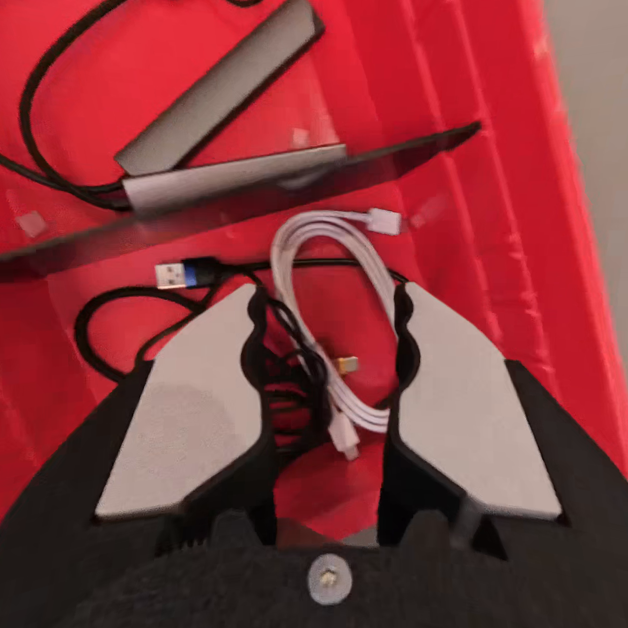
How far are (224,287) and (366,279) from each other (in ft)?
0.251

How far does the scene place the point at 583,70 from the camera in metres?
0.223

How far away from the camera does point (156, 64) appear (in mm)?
187

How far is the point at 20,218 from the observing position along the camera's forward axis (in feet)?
0.588

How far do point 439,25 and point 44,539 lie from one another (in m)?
0.187

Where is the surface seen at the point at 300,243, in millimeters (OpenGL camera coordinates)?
(-6, 36, -193)

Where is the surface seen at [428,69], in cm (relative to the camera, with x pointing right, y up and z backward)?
(4.8, 10.2, -15.5)

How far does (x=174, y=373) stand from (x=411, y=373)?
56mm

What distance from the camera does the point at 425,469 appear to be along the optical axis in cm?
6.6

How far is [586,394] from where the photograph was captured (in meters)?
0.133

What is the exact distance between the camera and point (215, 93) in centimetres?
18.2

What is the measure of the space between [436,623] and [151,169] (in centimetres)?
19.1

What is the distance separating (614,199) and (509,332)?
0.153 meters

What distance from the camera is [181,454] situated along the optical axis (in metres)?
0.071

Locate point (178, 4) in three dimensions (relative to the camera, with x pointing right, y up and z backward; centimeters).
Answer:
(-6.5, 14.8, -18.7)

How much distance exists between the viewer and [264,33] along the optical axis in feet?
0.600

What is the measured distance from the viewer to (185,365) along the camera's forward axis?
9.1 cm
